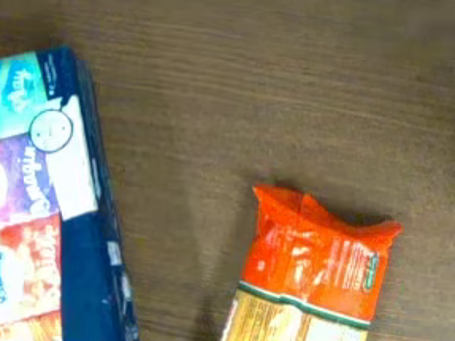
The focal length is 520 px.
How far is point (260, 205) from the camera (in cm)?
33.3
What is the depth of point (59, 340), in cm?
28.6
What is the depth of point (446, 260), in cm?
33.7
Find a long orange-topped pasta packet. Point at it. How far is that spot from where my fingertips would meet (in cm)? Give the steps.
Where the fingertips would meet: at (248, 325), depth ≈ 9.5 cm
Long orange-topped pasta packet: at (303, 310), depth ≈ 30.3 cm
Ahead = object depth − fingertip depth = 30.3 − 9.5 = 20.8 cm
Right of the fingertips ≈ 3.1 cm
Down from the fingertips ≈ 6.4 cm
Distance = √(ahead² + right² + down²) = √(20.8² + 3.1² + 6.4²) = 22.0 cm
